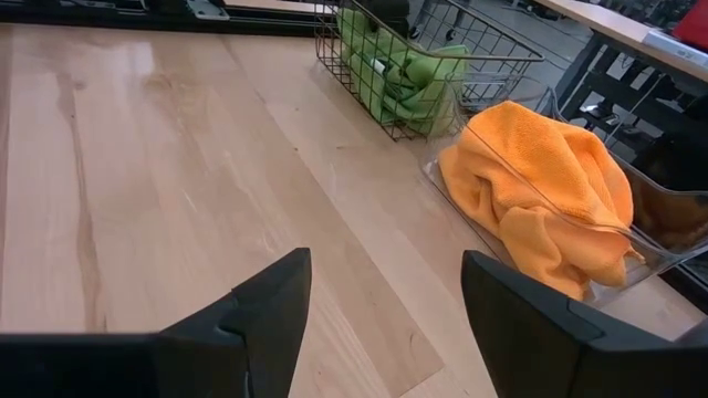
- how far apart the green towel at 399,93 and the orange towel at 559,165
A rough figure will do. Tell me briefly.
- Around 0.21 m.
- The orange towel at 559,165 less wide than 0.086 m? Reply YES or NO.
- NO
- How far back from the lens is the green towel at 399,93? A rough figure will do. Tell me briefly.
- It's about 0.44 m away.
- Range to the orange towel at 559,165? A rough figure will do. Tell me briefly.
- 0.31 m from the camera.
